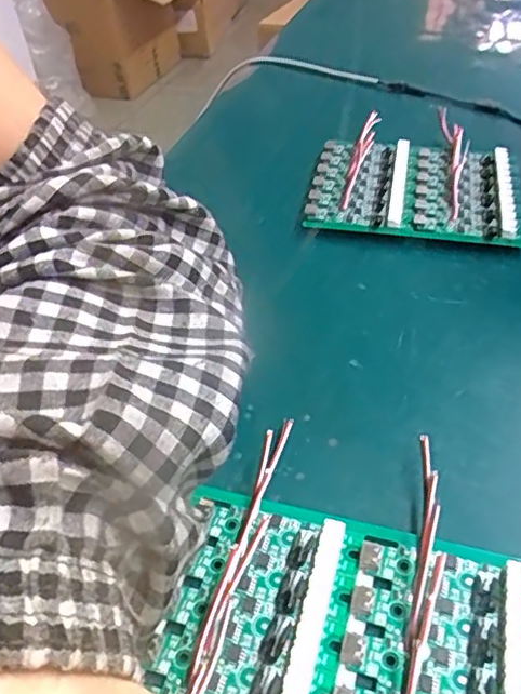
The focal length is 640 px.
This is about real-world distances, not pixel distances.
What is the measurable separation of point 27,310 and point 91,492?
3.20 inches

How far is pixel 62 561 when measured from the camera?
151 mm

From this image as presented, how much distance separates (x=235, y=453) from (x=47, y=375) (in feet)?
0.337

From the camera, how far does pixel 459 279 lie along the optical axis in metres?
0.333

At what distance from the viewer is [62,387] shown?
182mm

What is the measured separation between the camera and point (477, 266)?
0.340 m

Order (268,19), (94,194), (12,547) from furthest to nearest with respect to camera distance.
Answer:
(268,19) > (94,194) > (12,547)

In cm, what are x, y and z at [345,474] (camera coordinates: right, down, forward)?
(3.4, 5.1, 25.7)

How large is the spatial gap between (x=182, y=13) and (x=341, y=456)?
244.6 centimetres

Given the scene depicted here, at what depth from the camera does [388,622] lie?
0.210m

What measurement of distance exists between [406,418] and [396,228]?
0.431 ft

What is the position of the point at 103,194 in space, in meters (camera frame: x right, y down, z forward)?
(-0.062, -0.061, 0.253)

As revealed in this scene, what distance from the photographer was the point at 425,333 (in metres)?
0.311

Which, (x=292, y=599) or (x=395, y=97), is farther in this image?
(x=395, y=97)

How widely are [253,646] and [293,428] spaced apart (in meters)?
0.090

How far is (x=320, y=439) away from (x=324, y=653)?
8.7 cm

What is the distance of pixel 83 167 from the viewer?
0.254m

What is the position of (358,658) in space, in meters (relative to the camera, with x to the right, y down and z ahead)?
(0.031, 0.098, 0.202)

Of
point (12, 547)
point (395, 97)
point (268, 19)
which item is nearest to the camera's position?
point (12, 547)

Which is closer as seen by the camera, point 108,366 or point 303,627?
point 108,366

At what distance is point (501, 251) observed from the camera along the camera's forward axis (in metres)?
0.344

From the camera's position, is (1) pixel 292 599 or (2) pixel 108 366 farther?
(1) pixel 292 599

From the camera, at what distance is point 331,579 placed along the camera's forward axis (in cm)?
22.1
